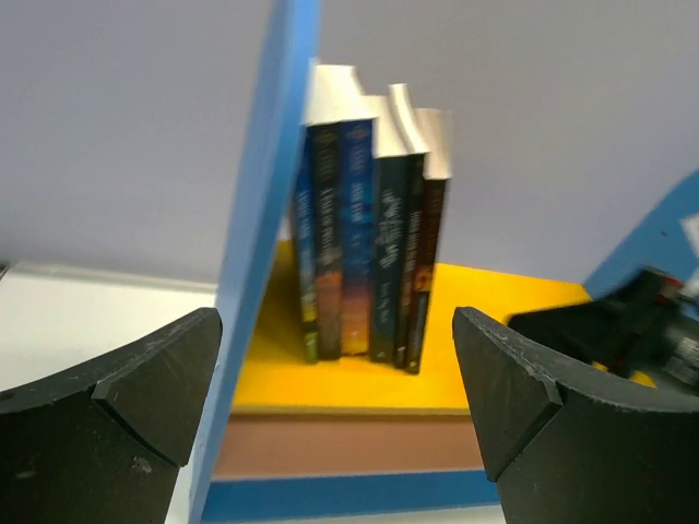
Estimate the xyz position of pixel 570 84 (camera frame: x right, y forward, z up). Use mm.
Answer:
(297, 577, 250)

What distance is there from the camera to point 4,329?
1.848ft

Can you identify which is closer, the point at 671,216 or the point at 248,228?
the point at 248,228

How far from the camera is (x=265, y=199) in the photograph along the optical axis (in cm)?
20.2

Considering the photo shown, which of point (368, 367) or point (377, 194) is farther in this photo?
point (368, 367)

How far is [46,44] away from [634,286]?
60.8 cm

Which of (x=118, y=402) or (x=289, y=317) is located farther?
(x=289, y=317)

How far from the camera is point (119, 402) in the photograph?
0.087 metres

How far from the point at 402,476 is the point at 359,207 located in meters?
0.453

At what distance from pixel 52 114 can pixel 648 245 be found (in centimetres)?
74.6

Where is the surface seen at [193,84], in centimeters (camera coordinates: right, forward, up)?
(-19.0, 50.7, 21.9)

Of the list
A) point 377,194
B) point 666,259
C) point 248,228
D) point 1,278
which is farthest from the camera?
point 1,278

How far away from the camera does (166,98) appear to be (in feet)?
1.684

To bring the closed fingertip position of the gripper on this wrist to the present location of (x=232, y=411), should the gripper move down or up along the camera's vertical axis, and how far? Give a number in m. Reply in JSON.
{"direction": "down", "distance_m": 0.091}

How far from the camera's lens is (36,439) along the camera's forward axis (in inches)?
2.53

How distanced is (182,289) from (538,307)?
0.546 meters

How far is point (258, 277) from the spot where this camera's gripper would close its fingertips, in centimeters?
9.4

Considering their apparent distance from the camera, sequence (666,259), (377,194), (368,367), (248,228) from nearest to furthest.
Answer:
(248,228) < (377,194) < (368,367) < (666,259)

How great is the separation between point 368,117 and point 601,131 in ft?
1.756

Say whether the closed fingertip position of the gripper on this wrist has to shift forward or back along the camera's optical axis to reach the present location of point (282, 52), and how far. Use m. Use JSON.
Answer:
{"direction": "forward", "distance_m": 0.051}

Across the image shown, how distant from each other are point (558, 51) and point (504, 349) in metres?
0.581

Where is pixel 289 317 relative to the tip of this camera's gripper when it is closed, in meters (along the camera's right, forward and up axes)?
(-0.051, 0.239, -0.028)

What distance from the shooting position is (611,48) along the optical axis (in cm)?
54.8

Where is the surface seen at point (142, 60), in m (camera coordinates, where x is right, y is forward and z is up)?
(-0.239, 0.480, 0.236)

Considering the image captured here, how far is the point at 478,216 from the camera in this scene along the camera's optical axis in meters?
0.719

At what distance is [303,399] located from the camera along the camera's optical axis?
1.101ft

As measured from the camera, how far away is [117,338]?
606mm
